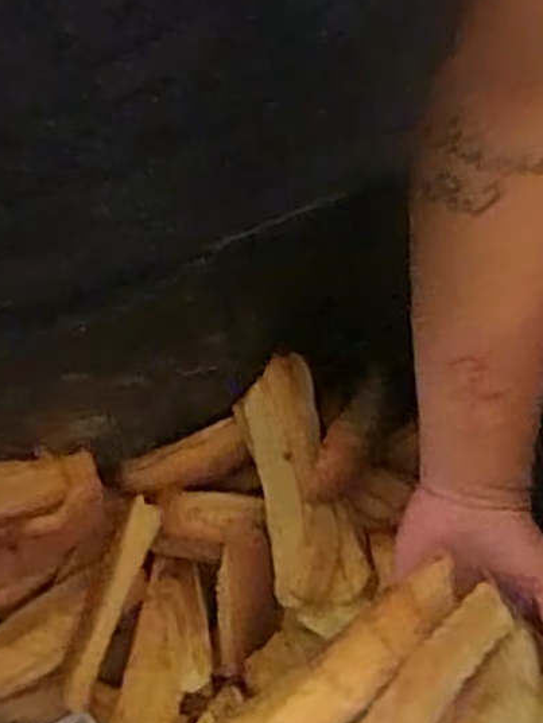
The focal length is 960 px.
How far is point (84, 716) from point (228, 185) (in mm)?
391

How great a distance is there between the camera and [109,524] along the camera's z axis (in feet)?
1.99

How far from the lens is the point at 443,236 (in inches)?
15.16

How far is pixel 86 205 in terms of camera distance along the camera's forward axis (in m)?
0.34

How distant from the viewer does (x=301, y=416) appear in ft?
1.86

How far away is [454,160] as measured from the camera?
0.36 m

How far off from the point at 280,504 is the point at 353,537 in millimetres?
48

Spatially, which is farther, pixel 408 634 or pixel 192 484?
pixel 192 484

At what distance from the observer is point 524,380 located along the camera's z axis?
403mm

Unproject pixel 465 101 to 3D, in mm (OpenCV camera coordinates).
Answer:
(68, -90, 333)

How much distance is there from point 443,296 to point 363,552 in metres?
0.21

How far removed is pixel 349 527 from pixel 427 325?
18.8 centimetres

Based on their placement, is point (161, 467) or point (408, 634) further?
point (161, 467)

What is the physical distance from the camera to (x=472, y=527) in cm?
43.8

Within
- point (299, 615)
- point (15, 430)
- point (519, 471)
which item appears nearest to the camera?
point (519, 471)

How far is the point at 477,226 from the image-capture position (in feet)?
1.23

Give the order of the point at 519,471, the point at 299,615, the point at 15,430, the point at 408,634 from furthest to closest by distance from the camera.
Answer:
the point at 299,615 > the point at 15,430 > the point at 519,471 > the point at 408,634

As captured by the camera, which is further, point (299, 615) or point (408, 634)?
point (299, 615)

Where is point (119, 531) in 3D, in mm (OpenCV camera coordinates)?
(-93, 105, 591)

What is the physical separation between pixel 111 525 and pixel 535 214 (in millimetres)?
355

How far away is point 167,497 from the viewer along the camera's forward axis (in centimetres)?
61.5

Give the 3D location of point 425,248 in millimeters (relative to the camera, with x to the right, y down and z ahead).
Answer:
(64, -47, 398)

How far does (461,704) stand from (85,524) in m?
0.32
